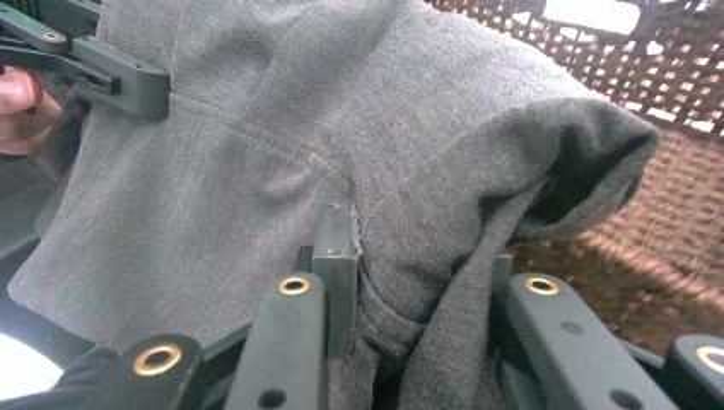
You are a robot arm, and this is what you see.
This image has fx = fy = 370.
In camera coordinates, pixel (253, 91) has a depth of 14 cm.
Comparing pixel (311, 86) with pixel (437, 245), the nearer to the camera is pixel (437, 245).
The camera's distance to pixel (376, 35) comes out to 12 cm.
From the viewpoint of this photo, pixel (369, 35) is 12 cm away.
